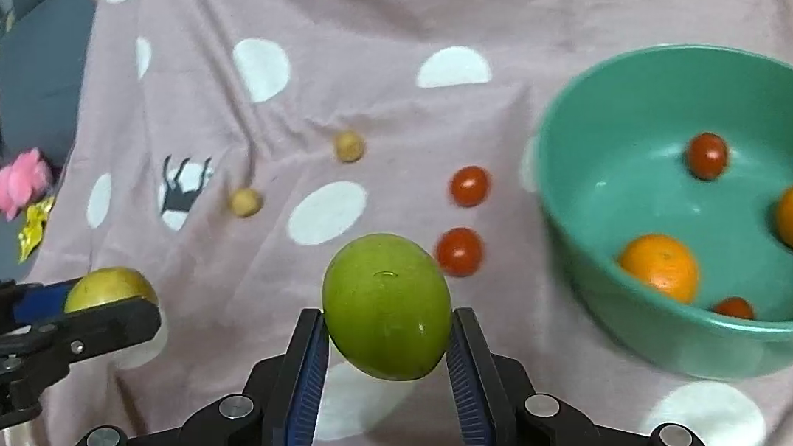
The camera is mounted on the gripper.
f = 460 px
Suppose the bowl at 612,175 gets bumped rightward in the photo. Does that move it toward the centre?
no

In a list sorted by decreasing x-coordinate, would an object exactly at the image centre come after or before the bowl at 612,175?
after

